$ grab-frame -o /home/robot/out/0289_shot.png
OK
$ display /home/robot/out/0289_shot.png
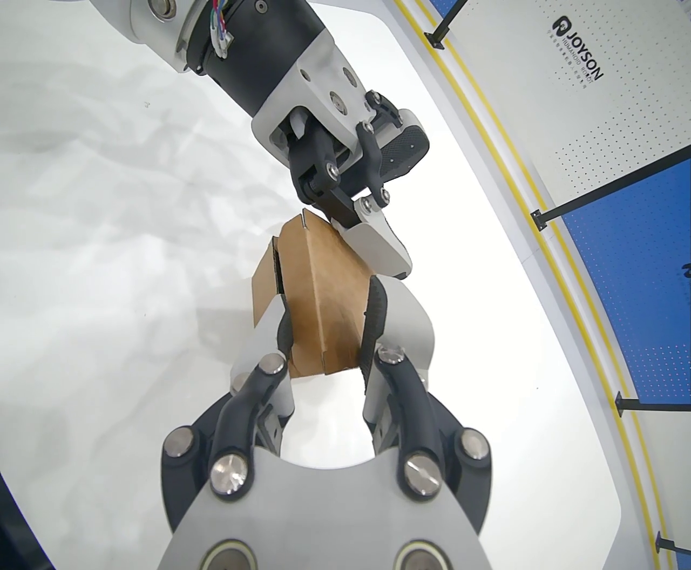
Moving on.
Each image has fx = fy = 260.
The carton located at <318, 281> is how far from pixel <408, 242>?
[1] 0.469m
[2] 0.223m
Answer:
2
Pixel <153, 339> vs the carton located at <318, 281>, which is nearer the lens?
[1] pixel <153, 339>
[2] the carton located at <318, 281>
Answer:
2
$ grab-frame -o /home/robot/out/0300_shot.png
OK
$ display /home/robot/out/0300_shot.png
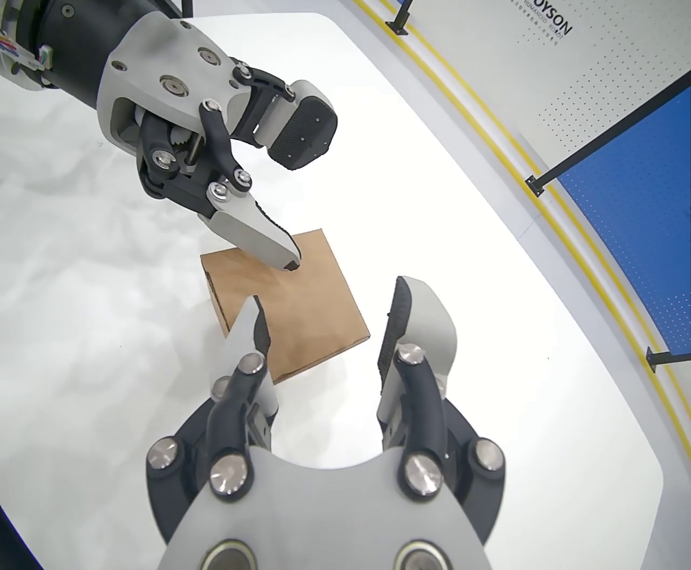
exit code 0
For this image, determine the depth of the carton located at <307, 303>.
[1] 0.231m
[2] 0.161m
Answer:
2
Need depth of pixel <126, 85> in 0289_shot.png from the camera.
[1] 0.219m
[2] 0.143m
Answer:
1
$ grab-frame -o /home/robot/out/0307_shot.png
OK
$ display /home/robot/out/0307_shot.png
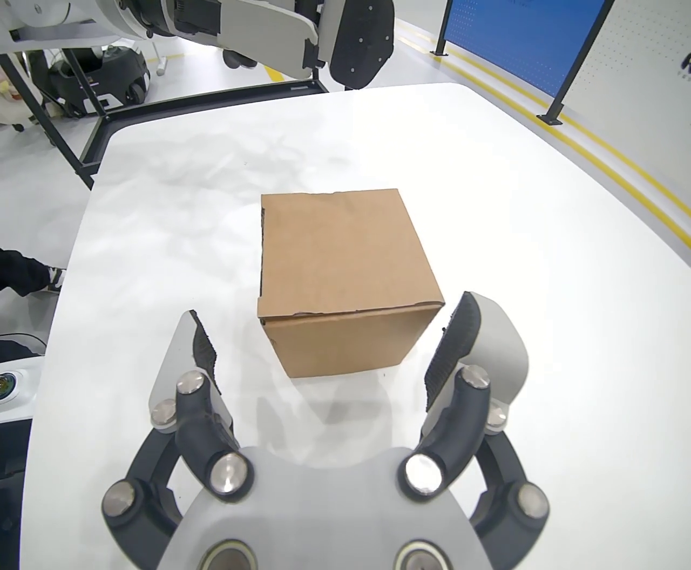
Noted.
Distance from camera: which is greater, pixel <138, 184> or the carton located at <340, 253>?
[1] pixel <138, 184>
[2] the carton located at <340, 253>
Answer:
1
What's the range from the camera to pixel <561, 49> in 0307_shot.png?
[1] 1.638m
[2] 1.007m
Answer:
1
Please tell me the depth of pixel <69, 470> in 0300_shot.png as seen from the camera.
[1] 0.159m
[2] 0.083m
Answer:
1
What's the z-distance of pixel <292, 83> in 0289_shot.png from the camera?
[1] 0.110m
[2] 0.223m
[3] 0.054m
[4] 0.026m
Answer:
1
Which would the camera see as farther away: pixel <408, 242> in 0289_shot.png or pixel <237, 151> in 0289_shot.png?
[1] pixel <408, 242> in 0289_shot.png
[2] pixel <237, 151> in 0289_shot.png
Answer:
1
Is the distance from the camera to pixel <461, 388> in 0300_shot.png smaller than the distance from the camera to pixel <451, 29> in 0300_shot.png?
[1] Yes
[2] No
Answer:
1
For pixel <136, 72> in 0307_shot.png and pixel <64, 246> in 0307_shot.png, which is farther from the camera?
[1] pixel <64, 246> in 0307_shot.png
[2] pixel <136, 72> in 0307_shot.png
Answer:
2
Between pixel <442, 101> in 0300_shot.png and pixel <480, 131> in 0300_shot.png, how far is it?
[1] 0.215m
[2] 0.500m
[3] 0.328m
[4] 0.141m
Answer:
3
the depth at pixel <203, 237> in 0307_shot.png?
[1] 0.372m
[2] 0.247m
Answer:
2
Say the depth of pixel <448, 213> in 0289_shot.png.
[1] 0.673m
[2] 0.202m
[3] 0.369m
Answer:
3
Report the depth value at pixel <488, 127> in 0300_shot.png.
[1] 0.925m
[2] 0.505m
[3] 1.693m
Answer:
3
